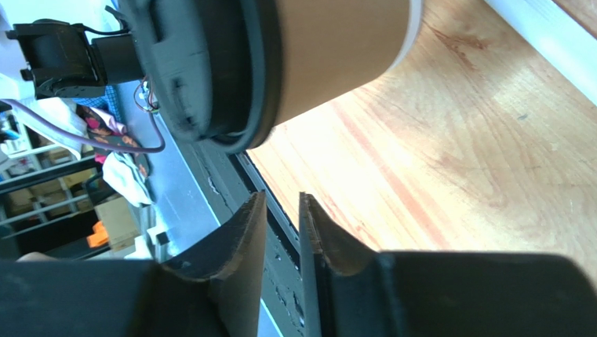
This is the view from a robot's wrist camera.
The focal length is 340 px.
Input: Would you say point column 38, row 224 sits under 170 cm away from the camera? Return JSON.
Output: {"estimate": false}
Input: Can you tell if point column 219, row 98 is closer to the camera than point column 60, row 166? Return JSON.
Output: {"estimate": true}
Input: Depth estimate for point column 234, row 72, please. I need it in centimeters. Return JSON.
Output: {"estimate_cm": 9.5}
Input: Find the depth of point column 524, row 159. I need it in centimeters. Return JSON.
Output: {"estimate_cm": 13.6}
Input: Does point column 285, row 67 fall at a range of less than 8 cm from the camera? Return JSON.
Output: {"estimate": false}
